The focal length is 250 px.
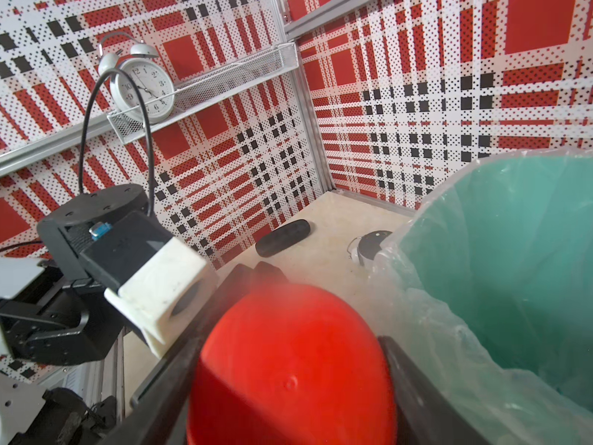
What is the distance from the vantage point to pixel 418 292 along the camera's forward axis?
152 mm

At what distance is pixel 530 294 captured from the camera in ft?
0.95

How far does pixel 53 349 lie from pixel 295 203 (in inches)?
29.13

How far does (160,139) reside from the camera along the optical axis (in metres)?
0.60

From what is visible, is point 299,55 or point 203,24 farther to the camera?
point 299,55

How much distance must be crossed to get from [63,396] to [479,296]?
1.901ft

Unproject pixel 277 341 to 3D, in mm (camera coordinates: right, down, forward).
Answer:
(-6, 34, 77)

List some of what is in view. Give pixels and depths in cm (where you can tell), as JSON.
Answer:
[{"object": "red lid", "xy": [292, 370], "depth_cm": 7.2}, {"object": "loose clear liner", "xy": [431, 307]}]

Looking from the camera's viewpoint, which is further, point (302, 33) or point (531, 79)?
point (302, 33)

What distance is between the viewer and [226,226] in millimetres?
765

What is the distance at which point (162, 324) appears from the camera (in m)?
0.10

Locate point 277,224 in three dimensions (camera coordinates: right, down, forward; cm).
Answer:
(-6.9, 0.6, 87.0)

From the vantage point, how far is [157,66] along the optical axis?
483mm

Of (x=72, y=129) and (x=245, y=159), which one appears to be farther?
(x=245, y=159)

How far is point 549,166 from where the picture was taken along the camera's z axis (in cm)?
23.3

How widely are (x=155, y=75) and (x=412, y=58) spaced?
1.678 ft

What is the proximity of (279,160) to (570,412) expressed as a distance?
30.19 inches

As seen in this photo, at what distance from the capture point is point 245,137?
0.72 meters
